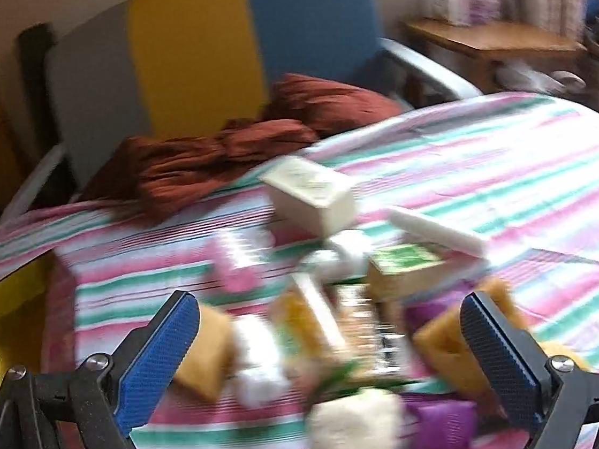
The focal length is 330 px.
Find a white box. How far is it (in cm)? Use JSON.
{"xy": [310, 192], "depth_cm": 33.0}
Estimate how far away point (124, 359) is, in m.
0.066
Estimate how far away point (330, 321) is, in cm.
22.7
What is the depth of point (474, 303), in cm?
9.8
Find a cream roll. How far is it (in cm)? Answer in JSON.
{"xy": [353, 439], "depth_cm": 15.0}
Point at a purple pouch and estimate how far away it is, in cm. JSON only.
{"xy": [444, 433], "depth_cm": 15.1}
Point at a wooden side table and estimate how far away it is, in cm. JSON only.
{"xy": [492, 43], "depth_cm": 81.7}
